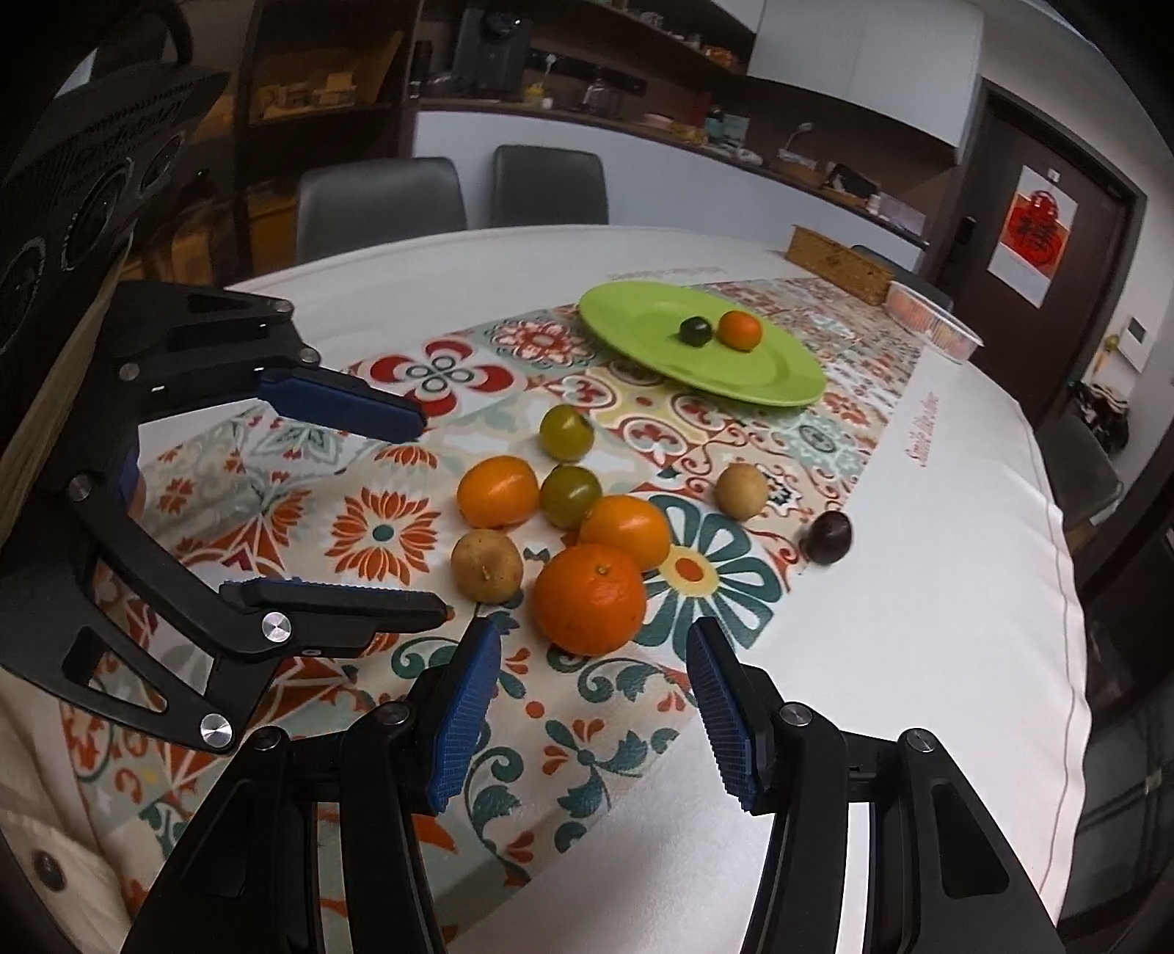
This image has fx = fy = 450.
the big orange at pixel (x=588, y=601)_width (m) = 0.039
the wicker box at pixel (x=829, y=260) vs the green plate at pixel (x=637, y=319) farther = wicker box
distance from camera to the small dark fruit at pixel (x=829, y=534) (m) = 0.209
